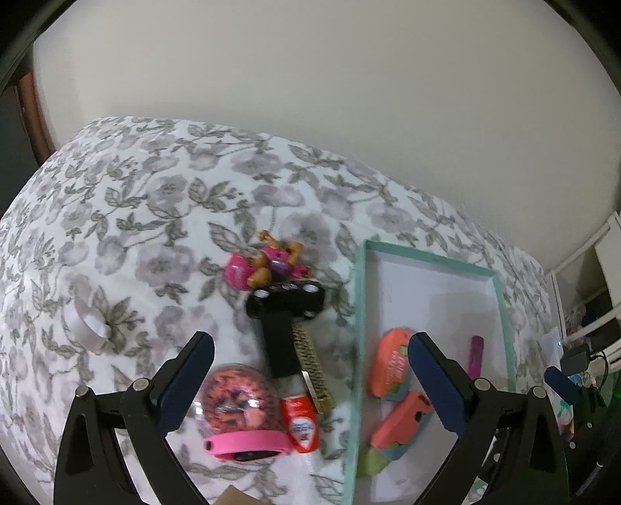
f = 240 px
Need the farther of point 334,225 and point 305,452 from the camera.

Looks like point 334,225.

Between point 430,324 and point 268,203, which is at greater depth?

Farther: point 268,203

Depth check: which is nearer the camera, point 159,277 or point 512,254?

Point 159,277 sits closer.

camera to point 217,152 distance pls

It's about 0.326 metres away.

